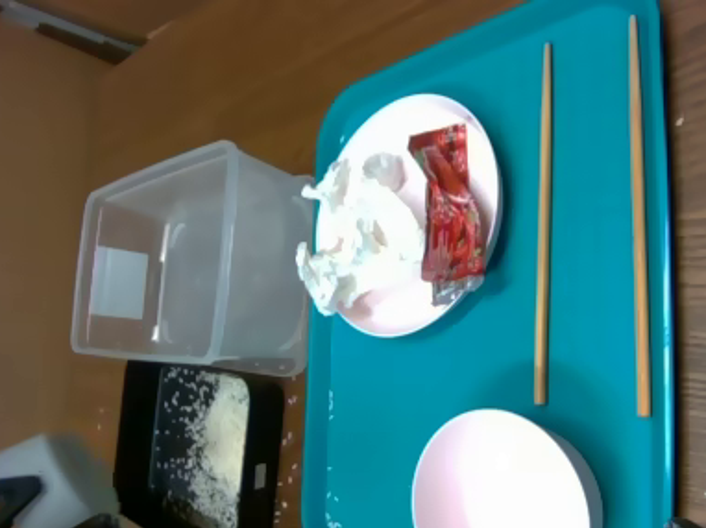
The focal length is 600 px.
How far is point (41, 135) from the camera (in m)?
0.943
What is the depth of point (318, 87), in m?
0.576
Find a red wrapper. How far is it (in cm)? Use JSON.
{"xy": [457, 233], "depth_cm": 40.8}
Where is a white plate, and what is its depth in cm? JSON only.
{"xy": [390, 312], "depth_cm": 47.3}
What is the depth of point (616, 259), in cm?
35.7
